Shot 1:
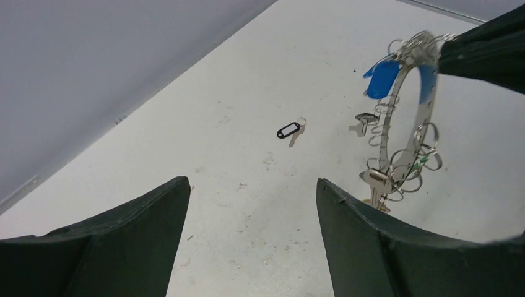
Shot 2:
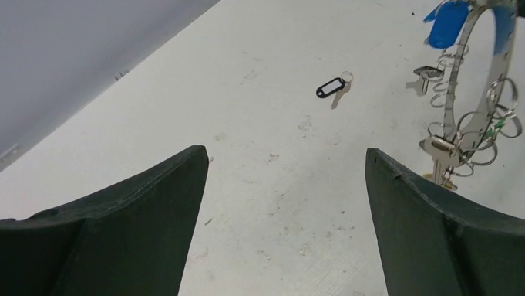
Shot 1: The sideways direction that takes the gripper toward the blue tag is right.
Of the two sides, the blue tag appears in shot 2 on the right.
